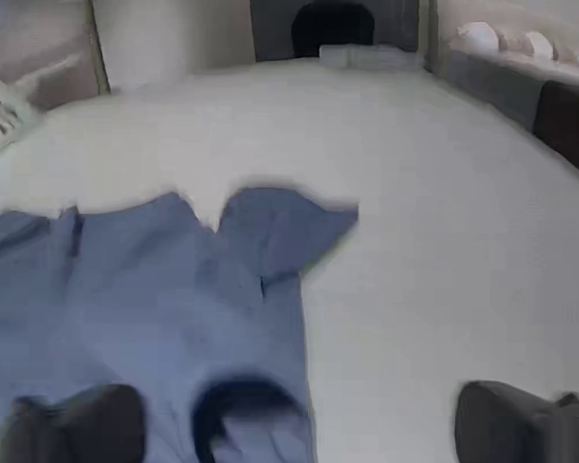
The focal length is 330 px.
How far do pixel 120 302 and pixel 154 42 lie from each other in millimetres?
2855

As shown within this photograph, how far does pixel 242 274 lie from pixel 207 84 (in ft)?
3.108

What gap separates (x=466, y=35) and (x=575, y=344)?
110.71 inches

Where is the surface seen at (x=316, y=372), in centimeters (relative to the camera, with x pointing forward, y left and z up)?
(20.9, -1.8, -9.6)

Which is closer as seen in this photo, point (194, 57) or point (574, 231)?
point (574, 231)

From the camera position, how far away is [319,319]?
24.5cm

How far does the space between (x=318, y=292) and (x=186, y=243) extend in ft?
0.447

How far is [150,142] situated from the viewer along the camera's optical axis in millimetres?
599

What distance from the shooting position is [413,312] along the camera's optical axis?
241 mm

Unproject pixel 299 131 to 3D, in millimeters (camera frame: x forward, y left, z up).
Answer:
(555, -17, 174)

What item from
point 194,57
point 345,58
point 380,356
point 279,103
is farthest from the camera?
point 194,57

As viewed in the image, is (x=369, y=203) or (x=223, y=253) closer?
(x=223, y=253)

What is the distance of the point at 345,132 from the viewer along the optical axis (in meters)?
0.535

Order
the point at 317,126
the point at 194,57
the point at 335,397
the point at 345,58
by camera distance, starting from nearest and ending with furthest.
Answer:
the point at 335,397 → the point at 317,126 → the point at 345,58 → the point at 194,57

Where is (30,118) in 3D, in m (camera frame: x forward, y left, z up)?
(0.957, 1.000, 0.435)

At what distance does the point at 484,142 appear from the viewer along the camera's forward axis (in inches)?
19.23

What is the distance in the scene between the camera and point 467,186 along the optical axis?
379mm

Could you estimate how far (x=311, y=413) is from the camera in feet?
0.609

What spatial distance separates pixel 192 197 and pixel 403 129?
37.8 centimetres

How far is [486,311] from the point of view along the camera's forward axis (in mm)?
231

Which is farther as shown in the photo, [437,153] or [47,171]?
[47,171]

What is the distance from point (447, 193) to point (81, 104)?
145.2 centimetres

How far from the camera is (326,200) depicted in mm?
373
